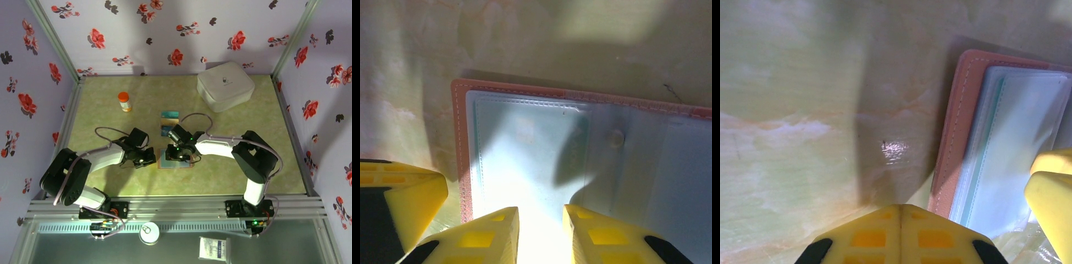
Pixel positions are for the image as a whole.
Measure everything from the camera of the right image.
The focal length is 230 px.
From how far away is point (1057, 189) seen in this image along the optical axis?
0.090 m

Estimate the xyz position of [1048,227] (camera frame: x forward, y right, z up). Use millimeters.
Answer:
(93, 64, -40)

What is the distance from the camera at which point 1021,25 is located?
0.094 meters

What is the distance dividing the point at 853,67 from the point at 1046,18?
0.306 ft

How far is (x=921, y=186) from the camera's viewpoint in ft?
0.325

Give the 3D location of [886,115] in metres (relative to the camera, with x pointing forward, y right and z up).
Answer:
(0.078, -0.003, 0.006)

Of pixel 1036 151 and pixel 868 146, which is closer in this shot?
pixel 868 146

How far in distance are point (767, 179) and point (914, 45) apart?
0.062 metres

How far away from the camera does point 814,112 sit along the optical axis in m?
0.066

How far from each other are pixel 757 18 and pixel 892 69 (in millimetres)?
38

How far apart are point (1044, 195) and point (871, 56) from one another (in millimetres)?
93

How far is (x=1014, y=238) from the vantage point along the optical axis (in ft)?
0.557

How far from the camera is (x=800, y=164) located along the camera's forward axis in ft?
0.229

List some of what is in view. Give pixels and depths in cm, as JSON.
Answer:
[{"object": "counter", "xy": [801, 81], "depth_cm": 6.2}]

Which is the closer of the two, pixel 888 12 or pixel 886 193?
pixel 888 12

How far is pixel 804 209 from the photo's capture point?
0.076 metres

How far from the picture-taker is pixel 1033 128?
0.387 ft

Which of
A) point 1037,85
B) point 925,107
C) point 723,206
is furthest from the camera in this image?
point 1037,85
